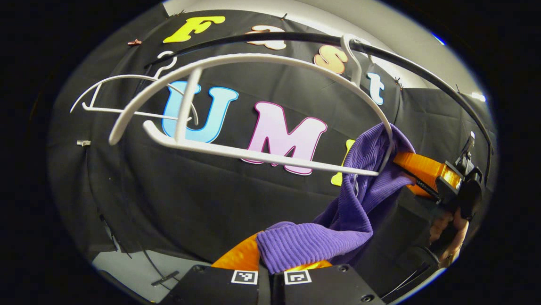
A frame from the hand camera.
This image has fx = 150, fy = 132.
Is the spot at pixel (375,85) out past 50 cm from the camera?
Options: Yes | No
Yes

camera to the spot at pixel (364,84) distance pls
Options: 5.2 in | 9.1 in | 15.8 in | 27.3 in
27.3 in

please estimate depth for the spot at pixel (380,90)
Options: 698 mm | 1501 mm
698 mm

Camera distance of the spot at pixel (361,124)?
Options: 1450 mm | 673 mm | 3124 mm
673 mm

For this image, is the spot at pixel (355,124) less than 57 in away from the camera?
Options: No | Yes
Yes

